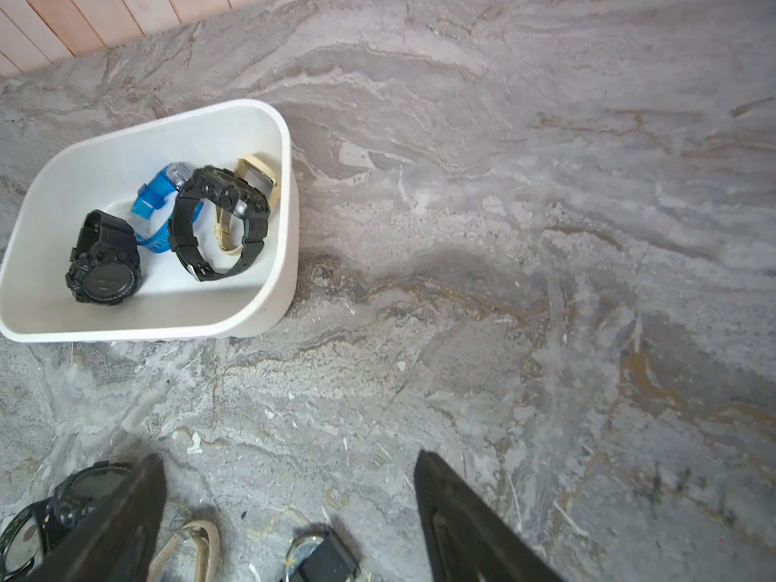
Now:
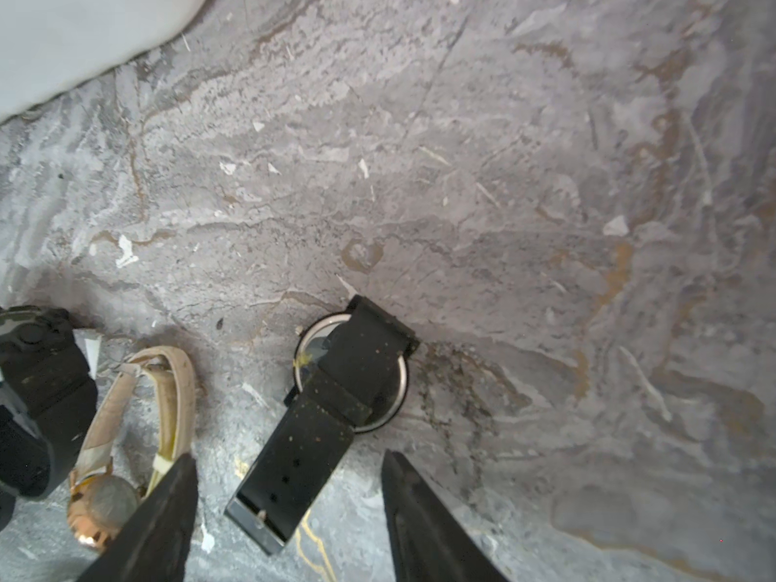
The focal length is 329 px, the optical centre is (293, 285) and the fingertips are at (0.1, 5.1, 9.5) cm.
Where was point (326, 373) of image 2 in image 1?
[302, 575]
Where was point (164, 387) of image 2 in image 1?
[201, 553]
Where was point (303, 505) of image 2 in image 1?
out of view
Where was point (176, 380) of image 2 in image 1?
[209, 550]
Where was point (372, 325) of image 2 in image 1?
[334, 551]
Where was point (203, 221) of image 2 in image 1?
[247, 442]
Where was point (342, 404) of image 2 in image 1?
out of view
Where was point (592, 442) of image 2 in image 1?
out of view
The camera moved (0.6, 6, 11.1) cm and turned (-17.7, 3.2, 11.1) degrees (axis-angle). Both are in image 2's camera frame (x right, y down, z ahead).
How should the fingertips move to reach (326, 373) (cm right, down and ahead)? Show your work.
In image 1: (302, 575)
Lens distortion: small, but non-square pixels can throw off triangulation
Depth ≈ 11.1 cm
Right of the camera ≈ 1.1 cm
Down from the camera ≈ 2.8 cm
Offset = (right, down, depth) - fingertips = (1.1, 2.8, 11.1) - (0.1, 5.1, 9.5) = (1.0, -2.3, 1.6) cm
Would closing now pinch that exact spot? no
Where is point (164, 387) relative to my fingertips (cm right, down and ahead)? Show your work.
In image 1: (201, 553)
Lens distortion: small, but non-square pixels can throw off triangulation
Depth ≈ 13.4 cm
Right of the camera ≈ -5.2 cm
Down from the camera ≈ 3.9 cm
Offset = (right, down, depth) - fingertips = (-5.2, 3.9, 13.4) - (0.1, 5.1, 9.5) = (-5.3, -1.2, 3.9) cm
Would closing now pinch that exact spot? no
